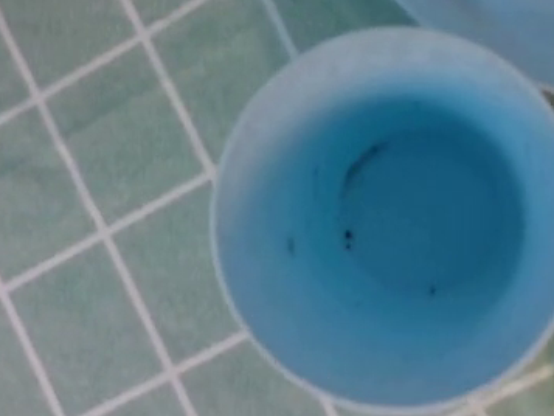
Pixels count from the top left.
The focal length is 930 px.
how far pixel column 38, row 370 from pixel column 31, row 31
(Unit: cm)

10.8 centimetres.

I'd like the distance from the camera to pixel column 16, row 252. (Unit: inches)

11.9 inches.

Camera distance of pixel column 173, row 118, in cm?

28.9 centimetres.

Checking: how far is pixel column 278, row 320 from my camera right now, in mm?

207 millimetres.

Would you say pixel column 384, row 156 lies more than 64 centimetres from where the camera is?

Nope.

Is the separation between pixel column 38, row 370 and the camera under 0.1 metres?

Nope.

